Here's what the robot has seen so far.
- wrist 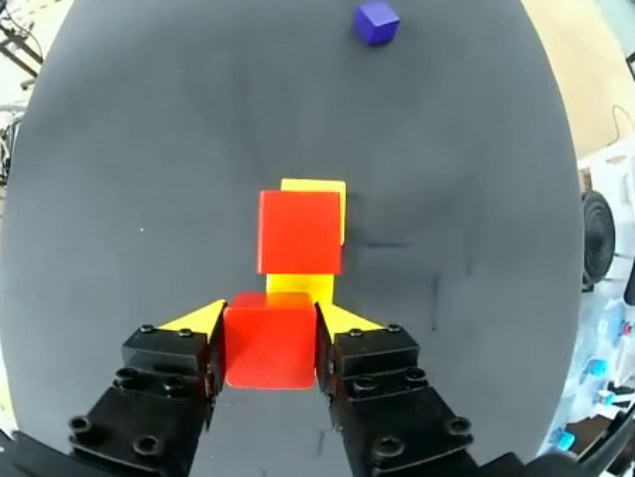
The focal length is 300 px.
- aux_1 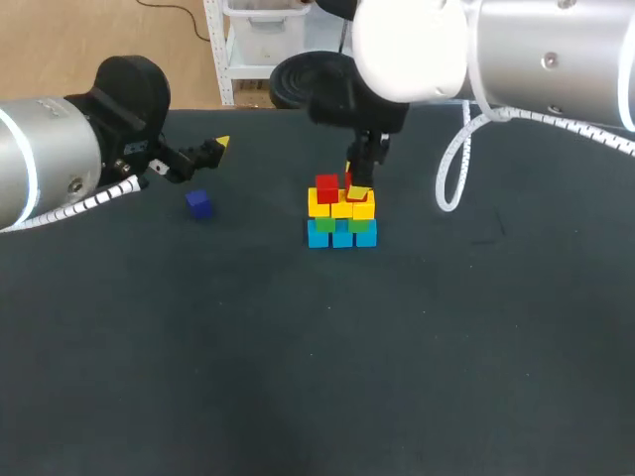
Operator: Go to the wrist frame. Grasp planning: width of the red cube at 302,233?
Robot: Approx. 1.2 inches
